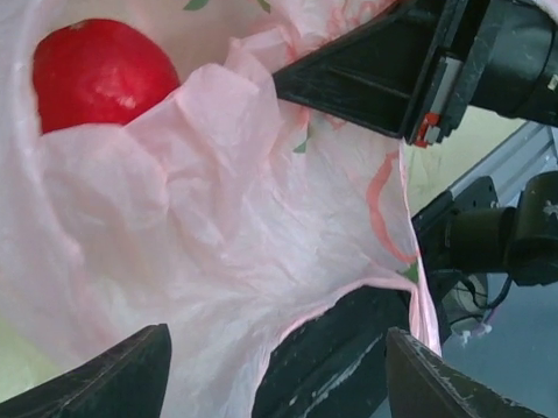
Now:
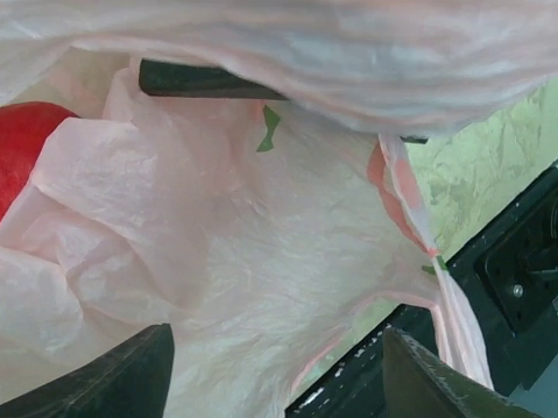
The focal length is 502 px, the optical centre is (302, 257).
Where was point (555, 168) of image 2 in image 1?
[449, 191]
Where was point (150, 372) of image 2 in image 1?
on the gripper
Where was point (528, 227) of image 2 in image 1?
[428, 236]
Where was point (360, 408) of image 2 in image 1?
[292, 373]
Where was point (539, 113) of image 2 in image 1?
[440, 146]
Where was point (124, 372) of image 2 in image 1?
on the gripper
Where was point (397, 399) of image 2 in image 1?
on the gripper
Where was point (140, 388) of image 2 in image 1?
on the gripper
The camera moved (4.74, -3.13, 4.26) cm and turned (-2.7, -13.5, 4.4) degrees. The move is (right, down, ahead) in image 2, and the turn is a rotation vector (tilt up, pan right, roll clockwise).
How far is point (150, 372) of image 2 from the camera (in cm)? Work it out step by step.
Same point in image 1: it moves with the camera, so can't triangulate
Depth ≈ 12.4 cm
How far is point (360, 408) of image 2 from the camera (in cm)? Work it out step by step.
Same point in image 1: (292, 373)
Lens distortion: small
Without the rotation = (292, 373) rotated by (2.7, 13.5, -4.4) degrees = (420, 347)
Shift in y = 347 − 408 = -61 px
Pixels from centre = 347 − 257 = 90 px
Depth = (focal length × move down − pixels from centre × move ahead) / shift = (502 × (-3.13) − 90 × 4.26) / (-61) = (-1571.26 − 383.4) / (-61) = -1954.66 / (-61) = 32.0 cm
